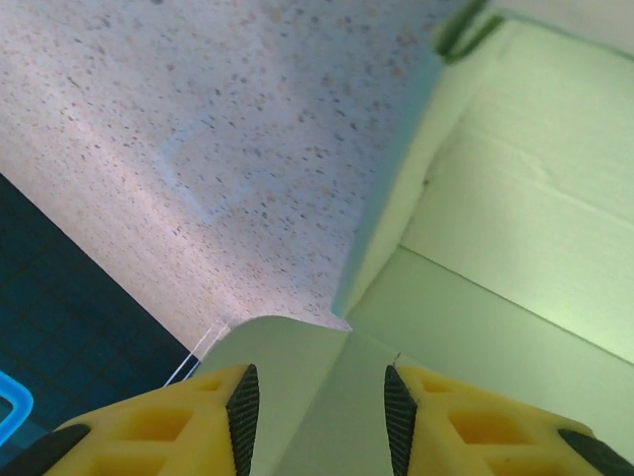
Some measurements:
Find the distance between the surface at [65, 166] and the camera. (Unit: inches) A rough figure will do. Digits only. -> 12
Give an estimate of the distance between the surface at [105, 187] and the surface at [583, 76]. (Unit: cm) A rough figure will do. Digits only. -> 29
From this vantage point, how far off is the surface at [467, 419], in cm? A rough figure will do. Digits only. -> 7
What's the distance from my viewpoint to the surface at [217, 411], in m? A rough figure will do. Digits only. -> 0.07
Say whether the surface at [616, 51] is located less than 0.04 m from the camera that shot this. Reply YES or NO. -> NO
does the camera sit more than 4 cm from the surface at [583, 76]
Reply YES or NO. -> YES
